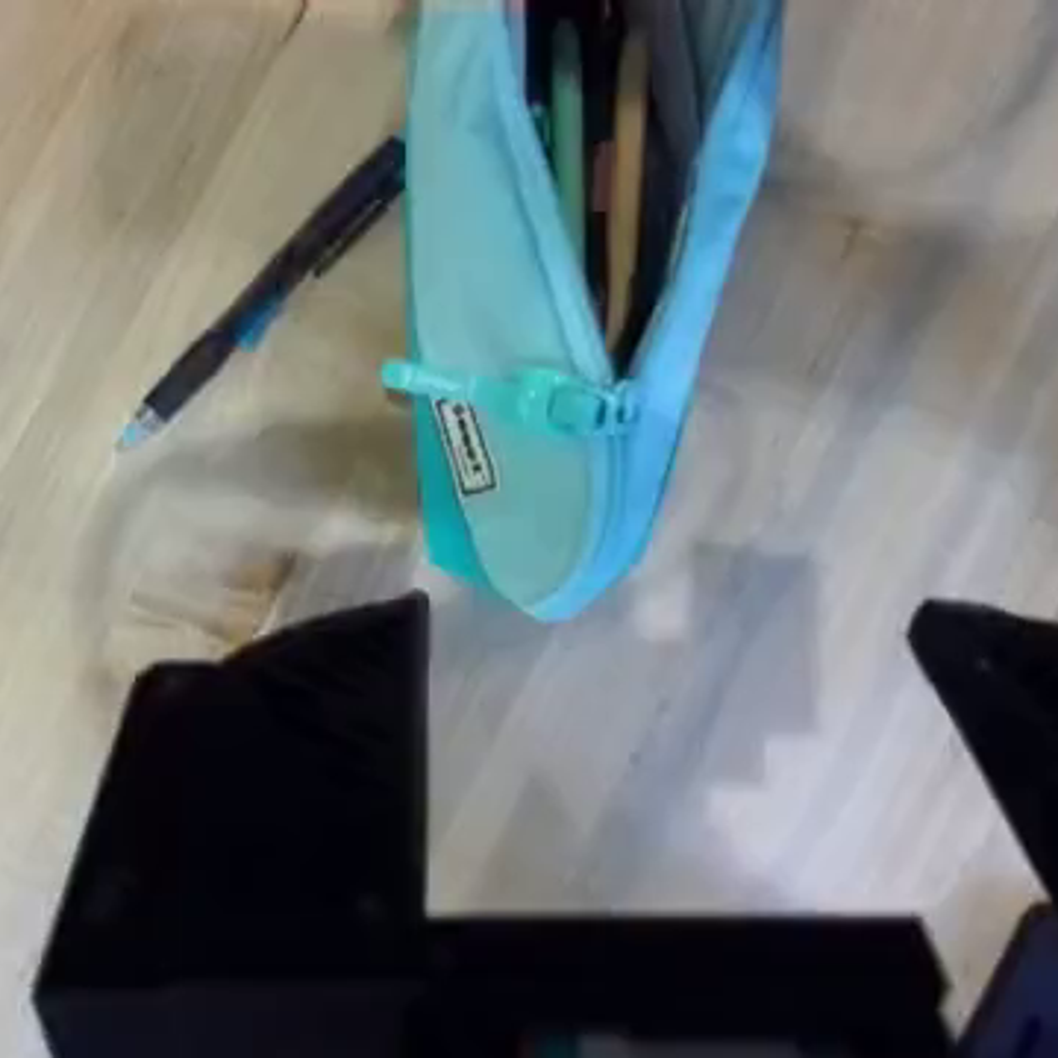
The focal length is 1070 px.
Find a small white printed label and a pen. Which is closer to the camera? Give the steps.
Small white printed label: pixel (477, 480), depth ≈ 33.5 cm
Pen: pixel (365, 192), depth ≈ 37.1 cm
Comparison: 33.5 < 37.1
Answer: small white printed label
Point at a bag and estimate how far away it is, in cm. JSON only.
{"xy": [548, 430], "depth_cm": 30.2}
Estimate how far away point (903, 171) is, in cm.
38.3
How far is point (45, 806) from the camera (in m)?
0.38
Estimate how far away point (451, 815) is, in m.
0.38
